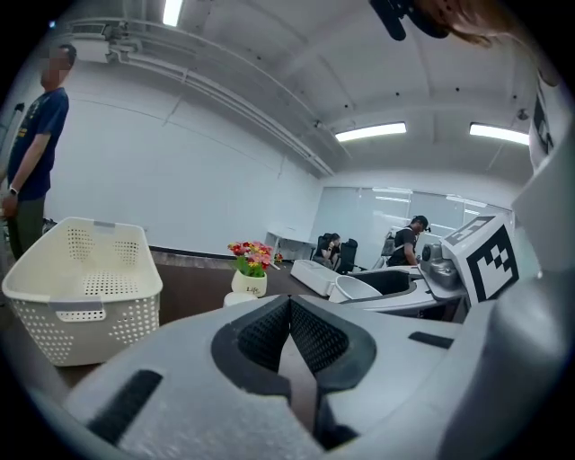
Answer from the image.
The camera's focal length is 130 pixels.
Q1. I'd like the distance from the camera to point [199, 202]. Answer in m.
A1. 2.07 metres.

Q2. Depth reading at point [220, 285], in m?
A2. 0.44 metres.

Q3. Please compare point [390, 175] and point [219, 148] and say which is nearer to the camera.
A3. Point [219, 148].

Q4. How far does point [259, 227] lie from the point of view of this shot, in m?
A4. 2.93 metres.

Q5. Is point [314, 120] at a shallower depth than point [323, 273]?
A5. No.

Q6. Report the point-to-point distance between point [390, 175] and point [259, 227]. Answer in m.
A6. 3.09 metres.

